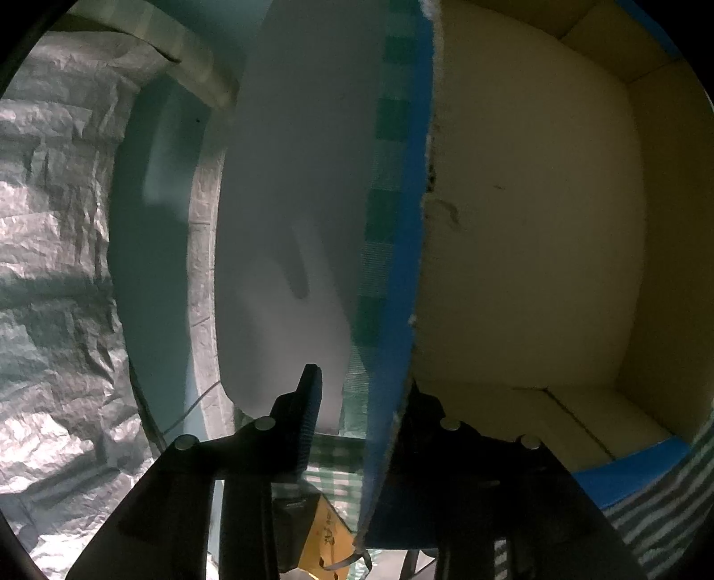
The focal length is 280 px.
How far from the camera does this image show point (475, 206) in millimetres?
131

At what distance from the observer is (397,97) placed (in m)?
0.121

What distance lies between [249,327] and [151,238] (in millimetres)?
321

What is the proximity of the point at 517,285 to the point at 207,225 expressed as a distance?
51.5 cm

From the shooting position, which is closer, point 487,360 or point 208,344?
point 487,360

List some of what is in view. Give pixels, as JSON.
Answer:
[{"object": "box wall", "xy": [393, 357]}]

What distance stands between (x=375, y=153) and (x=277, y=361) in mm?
129

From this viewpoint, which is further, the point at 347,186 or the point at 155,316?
the point at 155,316

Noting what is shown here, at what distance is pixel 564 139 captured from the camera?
11.4 cm

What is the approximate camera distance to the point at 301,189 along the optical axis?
13.5cm

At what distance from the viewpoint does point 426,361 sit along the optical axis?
0.149 m

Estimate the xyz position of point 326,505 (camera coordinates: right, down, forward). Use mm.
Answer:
(-74, 533, 571)

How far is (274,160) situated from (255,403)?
0.148 m

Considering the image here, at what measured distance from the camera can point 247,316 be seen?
0.495ft

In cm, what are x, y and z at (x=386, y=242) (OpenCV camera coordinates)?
(1.6, -3.0, 13.8)

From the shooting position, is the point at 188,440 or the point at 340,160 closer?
the point at 188,440

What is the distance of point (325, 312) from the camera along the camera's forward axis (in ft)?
0.482

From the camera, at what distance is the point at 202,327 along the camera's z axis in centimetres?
49.0
